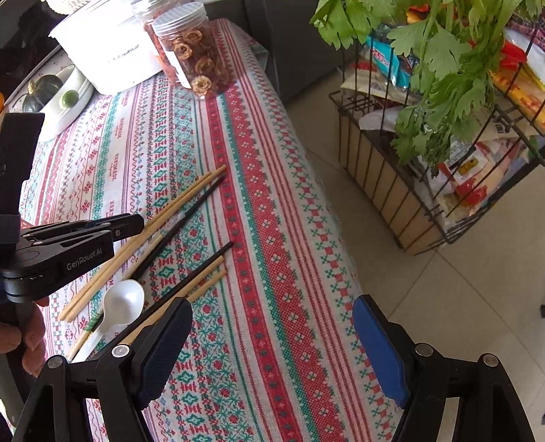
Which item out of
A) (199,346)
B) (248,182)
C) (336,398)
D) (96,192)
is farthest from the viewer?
(96,192)

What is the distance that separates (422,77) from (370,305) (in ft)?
0.41

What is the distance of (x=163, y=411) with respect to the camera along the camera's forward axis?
154 mm

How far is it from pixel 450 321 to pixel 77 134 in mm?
832

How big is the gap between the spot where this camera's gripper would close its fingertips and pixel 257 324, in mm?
58

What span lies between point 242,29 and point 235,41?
0.15 metres

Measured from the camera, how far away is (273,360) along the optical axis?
162 mm

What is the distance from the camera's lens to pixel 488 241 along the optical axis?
1.569 feet

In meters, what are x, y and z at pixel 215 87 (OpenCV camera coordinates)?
(-0.072, -0.176, 0.271)

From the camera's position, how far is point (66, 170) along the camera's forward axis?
0.28 meters

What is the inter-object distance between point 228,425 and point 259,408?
1.17 inches

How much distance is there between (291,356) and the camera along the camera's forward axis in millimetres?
162

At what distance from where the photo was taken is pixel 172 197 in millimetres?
233

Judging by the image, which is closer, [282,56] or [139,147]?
[139,147]

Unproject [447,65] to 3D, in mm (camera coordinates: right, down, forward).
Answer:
(83, -78, 78)

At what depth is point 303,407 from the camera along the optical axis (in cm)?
14.5

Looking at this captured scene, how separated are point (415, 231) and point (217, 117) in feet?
1.13

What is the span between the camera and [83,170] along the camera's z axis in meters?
0.28

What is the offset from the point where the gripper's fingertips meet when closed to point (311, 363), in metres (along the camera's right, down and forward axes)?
(0.026, 0.059, 0.029)

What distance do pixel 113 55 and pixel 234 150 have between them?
10.19 inches

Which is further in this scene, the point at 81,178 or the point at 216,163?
the point at 81,178

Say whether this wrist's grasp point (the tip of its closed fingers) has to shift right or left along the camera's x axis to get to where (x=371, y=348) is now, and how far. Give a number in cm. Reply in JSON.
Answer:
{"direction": "right", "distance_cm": 3.8}

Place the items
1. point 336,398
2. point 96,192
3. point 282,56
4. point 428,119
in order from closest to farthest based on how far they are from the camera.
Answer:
point 428,119 → point 336,398 → point 96,192 → point 282,56

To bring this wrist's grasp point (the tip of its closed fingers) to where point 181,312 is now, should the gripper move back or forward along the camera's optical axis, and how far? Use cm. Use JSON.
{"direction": "back", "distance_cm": 3.2}

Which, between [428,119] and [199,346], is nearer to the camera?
[428,119]

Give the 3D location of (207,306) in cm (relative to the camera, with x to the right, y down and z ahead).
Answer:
(-5.2, 6.2, 18.7)

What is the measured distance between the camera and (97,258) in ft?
0.40
